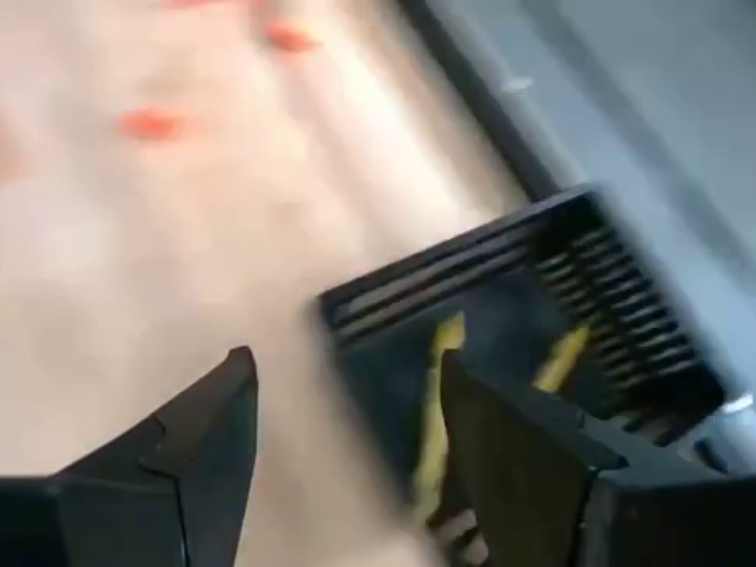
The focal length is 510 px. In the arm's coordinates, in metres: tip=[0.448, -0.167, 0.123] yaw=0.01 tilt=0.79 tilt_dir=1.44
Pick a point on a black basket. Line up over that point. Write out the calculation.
Black basket: at (539, 276)
Going straight down, the gripper lands at: (291, 442)
Error right in the picture ~ 0.131 m
Error up in the picture ~ 0.089 m
Picture right, in the arm's axes = (cos(yaw), sin(yaw)) = (cos(0.01), sin(0.01)) = (1.000, 0.010)
Picture up, in the arm's axes = (-sin(yaw), cos(yaw)) = (-0.010, 1.000)
Move = error right * picture right + error up * picture up = 0.131 * (1.000, 0.010) + 0.089 * (-0.010, 1.000) = (0.130, 0.090) m
Goal = tip + move = (0.448, -0.167) + (0.130, 0.090) = (0.578, -0.077) m
Length of the move = sqrt(0.130**2 + 0.090**2) = 0.158 m
Lined up before the move (within 0.02 m)? 0.158 >= 0.02, so no
